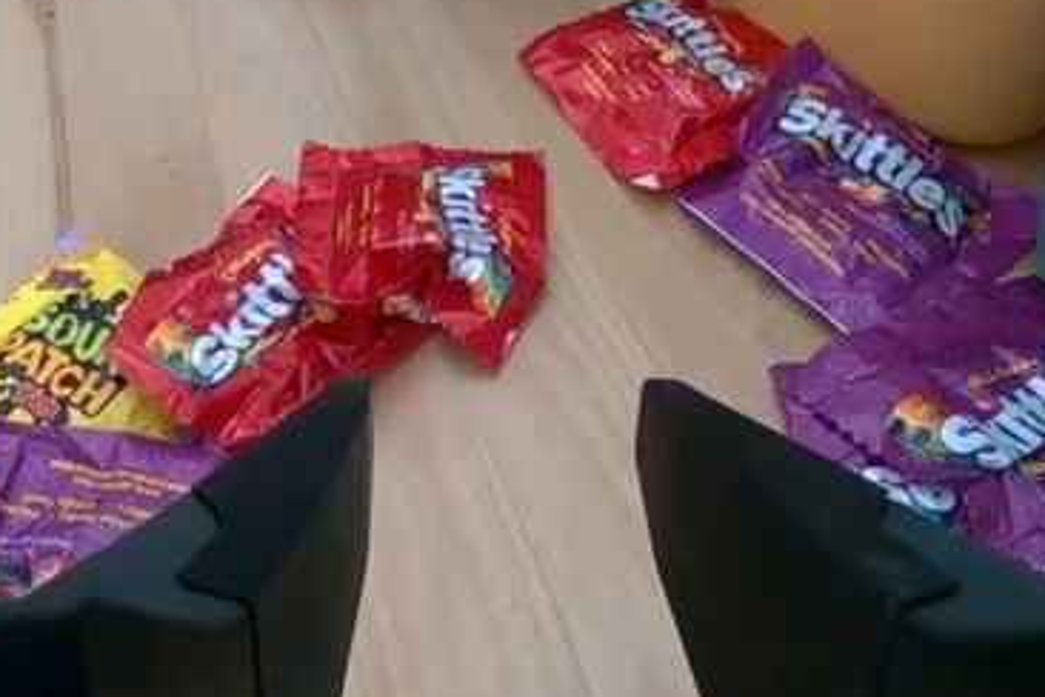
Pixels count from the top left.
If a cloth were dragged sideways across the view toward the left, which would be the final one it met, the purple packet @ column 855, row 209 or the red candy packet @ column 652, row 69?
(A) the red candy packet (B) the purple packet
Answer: (A) the red candy packet
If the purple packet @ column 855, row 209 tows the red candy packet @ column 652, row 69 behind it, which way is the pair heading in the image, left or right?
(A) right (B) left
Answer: (A) right
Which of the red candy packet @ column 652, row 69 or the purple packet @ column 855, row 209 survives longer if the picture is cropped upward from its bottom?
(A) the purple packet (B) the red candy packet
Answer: (B) the red candy packet
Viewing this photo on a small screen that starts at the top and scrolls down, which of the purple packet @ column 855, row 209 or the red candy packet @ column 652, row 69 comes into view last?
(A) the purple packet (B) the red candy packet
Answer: (A) the purple packet
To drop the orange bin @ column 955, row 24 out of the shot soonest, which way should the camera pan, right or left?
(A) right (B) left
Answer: (B) left
